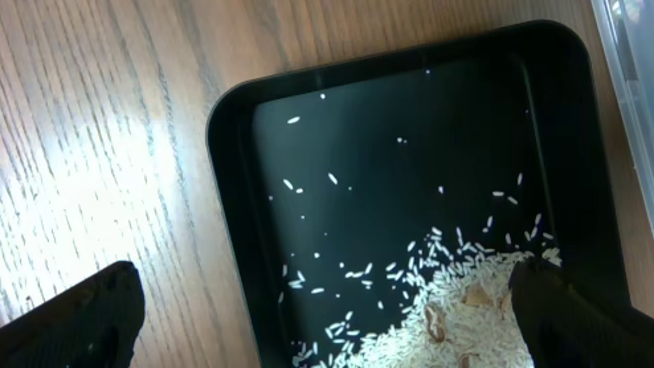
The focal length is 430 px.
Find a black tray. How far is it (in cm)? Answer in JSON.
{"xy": [485, 97], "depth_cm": 24.5}
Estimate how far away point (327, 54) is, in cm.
24.0
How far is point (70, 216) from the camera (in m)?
0.233
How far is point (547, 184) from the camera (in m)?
0.251
